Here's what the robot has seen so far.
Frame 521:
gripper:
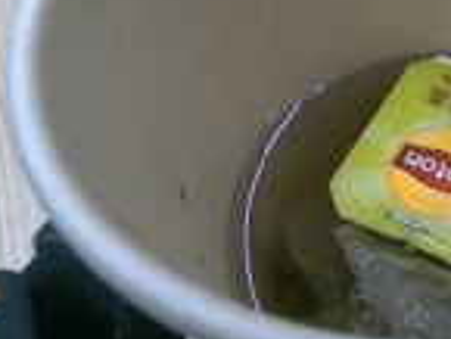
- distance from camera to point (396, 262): 7.4 centimeters.
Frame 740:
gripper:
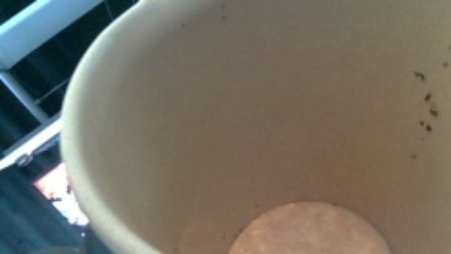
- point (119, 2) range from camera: 198.9 centimeters.
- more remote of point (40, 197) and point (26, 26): Point (40, 197).
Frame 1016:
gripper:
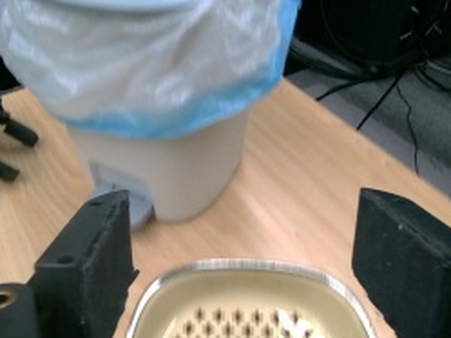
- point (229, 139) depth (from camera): 39.6 centimeters.
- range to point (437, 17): 179.3 centimeters.
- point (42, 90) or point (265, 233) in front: Point (42, 90).
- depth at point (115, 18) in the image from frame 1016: 24.9 centimeters.
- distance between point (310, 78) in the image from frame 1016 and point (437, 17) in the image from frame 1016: 60.7 centimeters.
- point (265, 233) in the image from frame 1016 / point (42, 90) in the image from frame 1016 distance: 25.6 centimeters.
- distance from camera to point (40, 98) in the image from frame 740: 207.8 centimeters.
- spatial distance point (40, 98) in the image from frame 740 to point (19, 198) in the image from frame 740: 55.8 centimeters.
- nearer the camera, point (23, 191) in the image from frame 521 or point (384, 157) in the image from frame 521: Point (384, 157) in the image from frame 521.
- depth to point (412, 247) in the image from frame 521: 7.4 centimeters.
